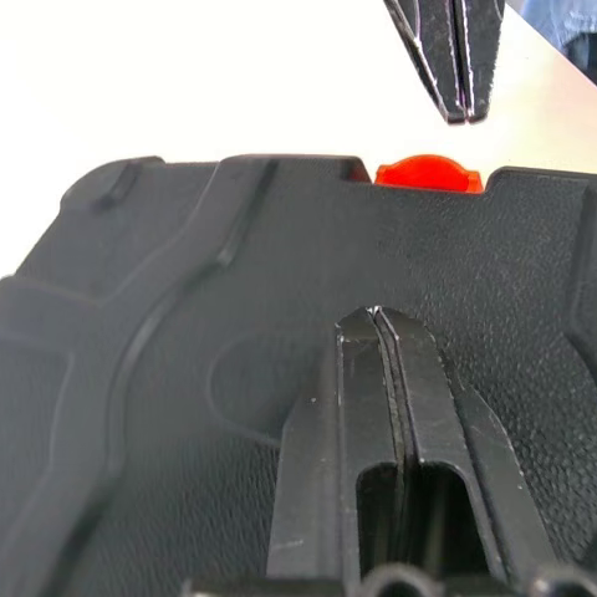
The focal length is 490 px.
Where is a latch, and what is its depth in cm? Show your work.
Location: (428, 172)
Edges: (378, 168), (478, 176)
Apparent size = sqrt((478 - 378)**2 + (176 - 168)**2) = 100 px
Real size ~ 3.2 cm
Depth = focal length * real size / apparent size = 490 * 3.2 / 100 = 15.7 cm
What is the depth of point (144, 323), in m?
0.127
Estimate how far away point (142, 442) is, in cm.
10.9
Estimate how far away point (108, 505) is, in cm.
10.3
